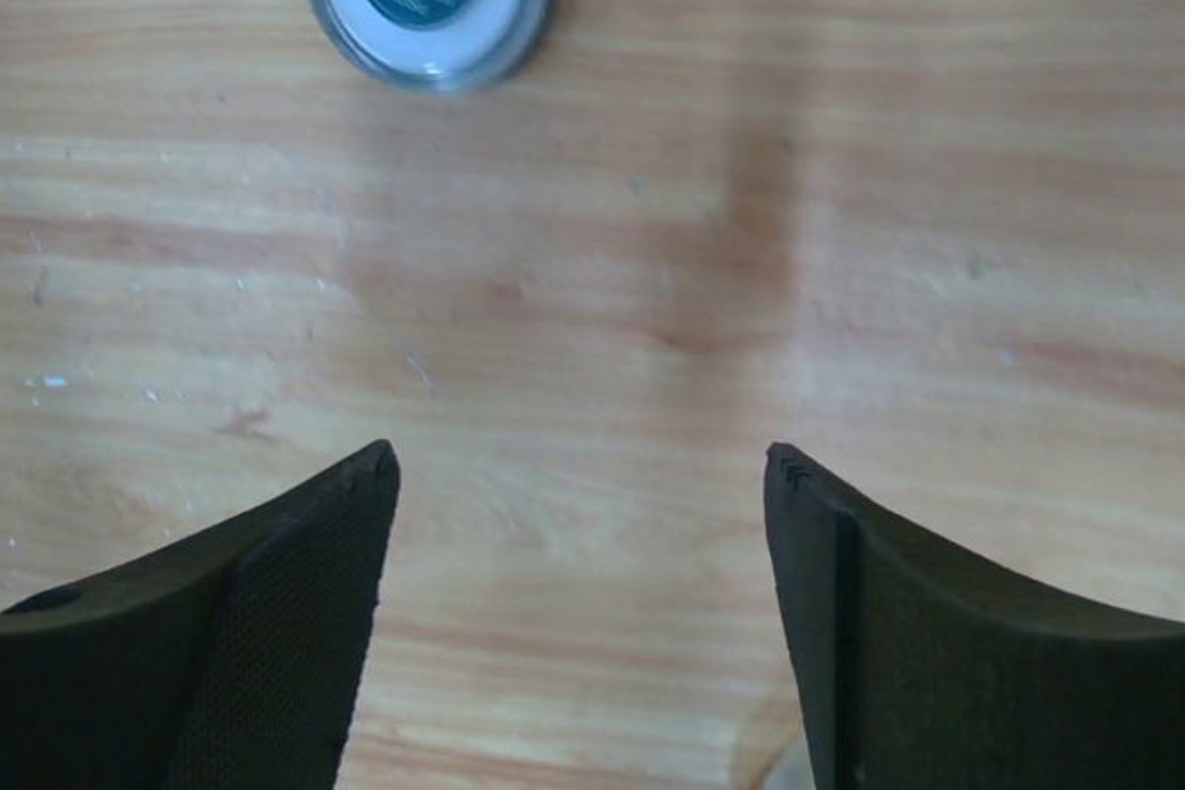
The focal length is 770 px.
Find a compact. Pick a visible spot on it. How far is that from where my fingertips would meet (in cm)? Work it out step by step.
Where the fingertips would meet: pixel (582, 462), depth ≈ 14.9 cm
Compact: pixel (428, 4), depth ≈ 20.0 cm
Forward = object depth - fingertip depth = 20.0 - 14.9 = 5.1 cm
Right of the fingertips ≈ -4.2 cm
Down from the fingertips ≈ -11.3 cm
Distance = √(forward² + right² + down²) = √(5.1² + (-4.2)² + (-11.3)²) = 13.1 cm
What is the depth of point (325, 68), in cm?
23.2
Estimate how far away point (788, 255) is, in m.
0.232
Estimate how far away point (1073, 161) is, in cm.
21.4
